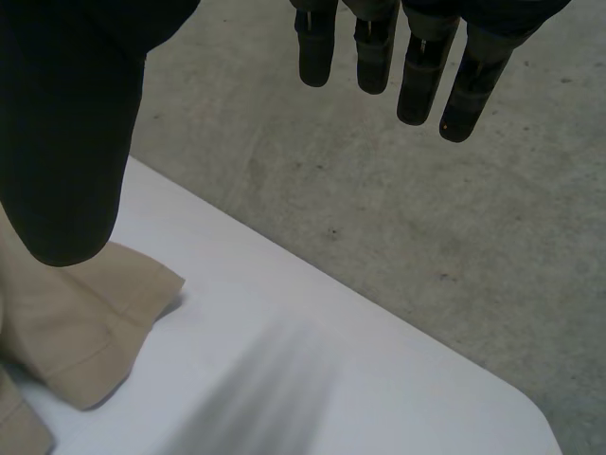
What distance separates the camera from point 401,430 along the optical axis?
0.411m

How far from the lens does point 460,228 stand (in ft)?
1.994

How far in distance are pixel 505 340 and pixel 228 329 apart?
1.546 ft

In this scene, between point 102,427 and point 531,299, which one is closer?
point 102,427

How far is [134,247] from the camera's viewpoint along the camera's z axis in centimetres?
49.5

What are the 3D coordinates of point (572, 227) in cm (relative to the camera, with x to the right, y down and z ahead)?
(41.0, 0.4, 55.6)

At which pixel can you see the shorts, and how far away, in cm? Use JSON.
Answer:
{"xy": [85, 322], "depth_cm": 33.8}

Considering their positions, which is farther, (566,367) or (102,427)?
(566,367)

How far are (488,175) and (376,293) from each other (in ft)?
0.889

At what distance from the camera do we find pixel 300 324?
0.510 meters

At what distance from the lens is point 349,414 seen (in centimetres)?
39.8

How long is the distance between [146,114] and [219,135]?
16.9 cm

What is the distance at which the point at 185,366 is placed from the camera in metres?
0.360

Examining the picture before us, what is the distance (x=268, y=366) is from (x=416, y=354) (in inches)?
10.87

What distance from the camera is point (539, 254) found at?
578 millimetres

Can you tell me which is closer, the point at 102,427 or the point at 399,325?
the point at 102,427

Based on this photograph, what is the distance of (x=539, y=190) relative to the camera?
56.1cm

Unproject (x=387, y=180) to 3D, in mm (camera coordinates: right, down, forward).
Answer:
(148, -74, 629)
